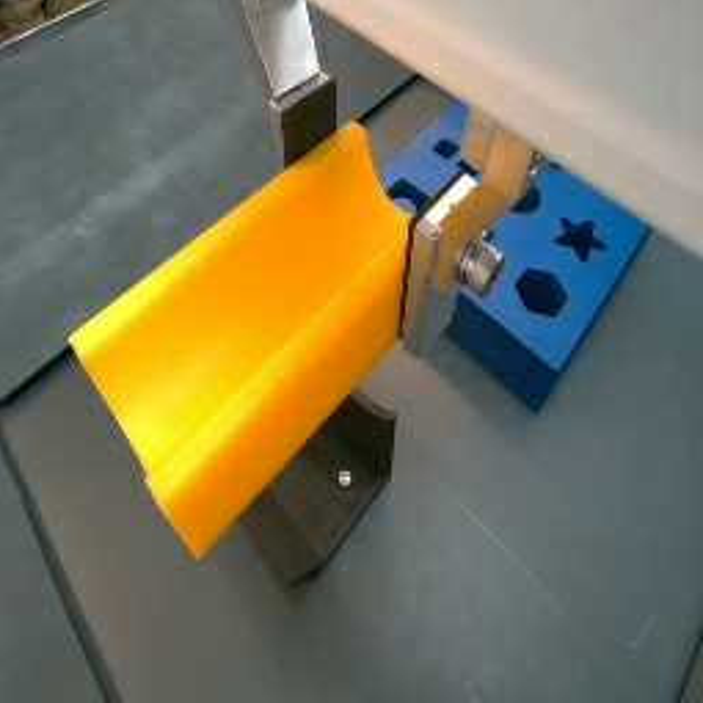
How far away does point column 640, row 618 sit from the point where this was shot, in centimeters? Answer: It's 30.0 centimeters away.
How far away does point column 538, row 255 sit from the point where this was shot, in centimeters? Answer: It's 39.1 centimeters away.
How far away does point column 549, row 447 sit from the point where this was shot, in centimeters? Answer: It's 36.0 centimeters away.
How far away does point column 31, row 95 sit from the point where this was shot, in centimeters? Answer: It's 40.5 centimeters away.
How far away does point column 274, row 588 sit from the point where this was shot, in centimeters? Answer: It's 31.4 centimeters away.
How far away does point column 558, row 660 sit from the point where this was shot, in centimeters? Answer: It's 29.0 centimeters away.
